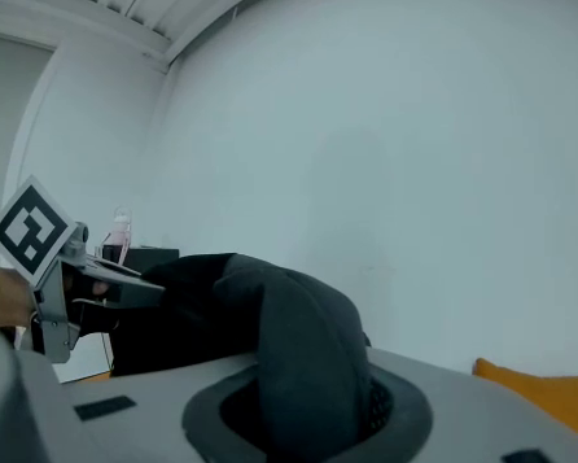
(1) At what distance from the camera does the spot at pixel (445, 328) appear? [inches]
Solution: Roughly 14 inches
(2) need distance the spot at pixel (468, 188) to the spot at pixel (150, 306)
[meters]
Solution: Roughly 0.62 meters
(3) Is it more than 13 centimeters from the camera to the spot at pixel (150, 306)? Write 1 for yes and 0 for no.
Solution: 1
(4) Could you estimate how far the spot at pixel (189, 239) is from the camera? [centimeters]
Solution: Roughly 96 centimeters
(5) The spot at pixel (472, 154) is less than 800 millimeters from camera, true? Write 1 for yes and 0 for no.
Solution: 1
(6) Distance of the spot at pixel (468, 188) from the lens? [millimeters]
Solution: Roughly 345 millimeters
